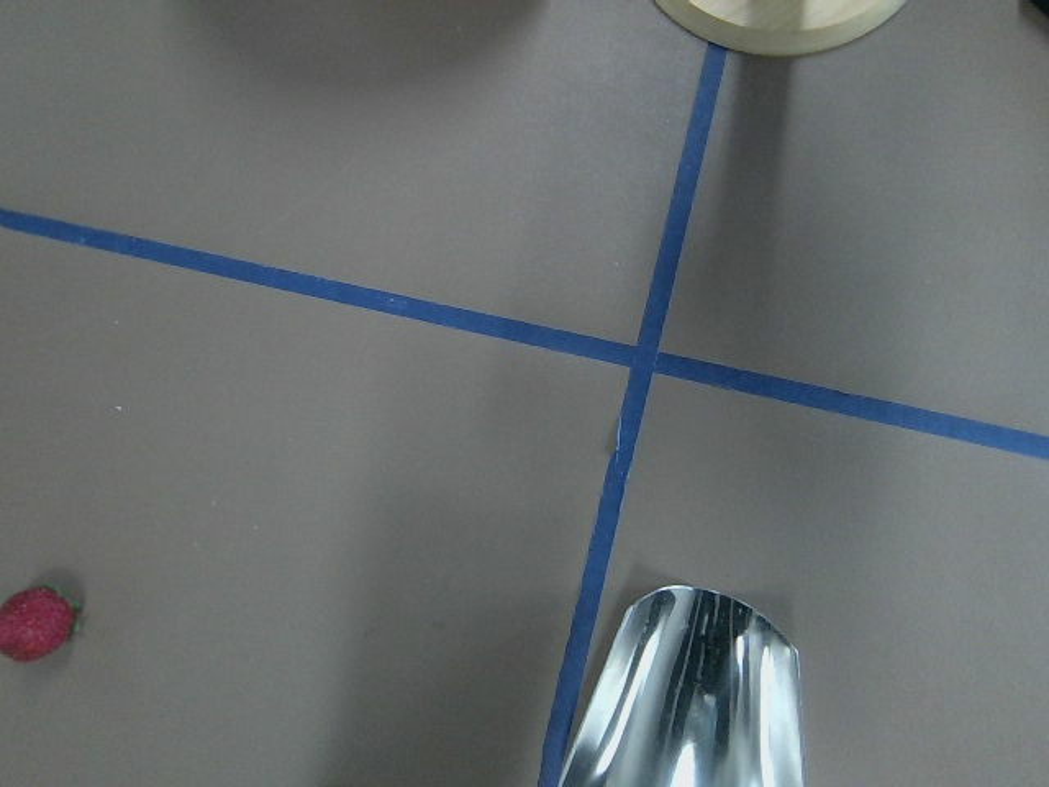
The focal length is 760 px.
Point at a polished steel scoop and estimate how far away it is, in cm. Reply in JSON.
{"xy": [697, 697], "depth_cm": 30.7}
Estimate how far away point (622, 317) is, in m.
0.350
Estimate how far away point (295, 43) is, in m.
0.385
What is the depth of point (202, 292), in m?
0.370
